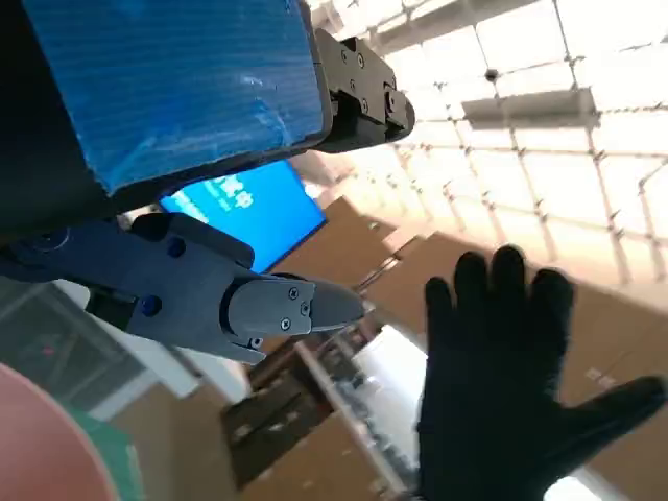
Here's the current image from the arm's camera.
- Need the farther of the surface at x=19, y=447 and the surface at x=297, y=189 from the camera.
- The surface at x=297, y=189.
- Need the farther of the surface at x=204, y=190 and the surface at x=68, y=472 from the camera.
- The surface at x=204, y=190.
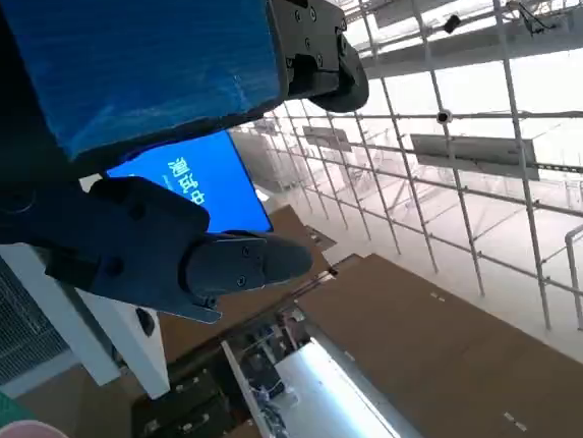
- Need the farther of the surface at x=155, y=365 and the surface at x=283, y=309 from the camera.
- The surface at x=283, y=309.
- Need the farther of the surface at x=71, y=318 and the surface at x=215, y=155 from the camera.
- The surface at x=215, y=155.
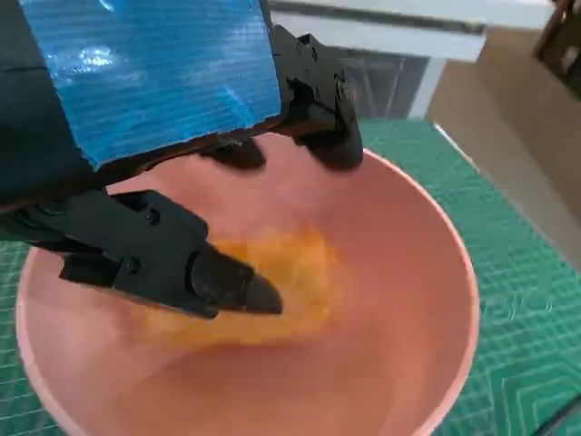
- Need the farther of the surface at x=416, y=143 and the surface at x=361, y=40 from the camera.
- The surface at x=361, y=40.
- Need the farther of the surface at x=515, y=232 and the surface at x=169, y=171 from the camera.
- The surface at x=515, y=232.
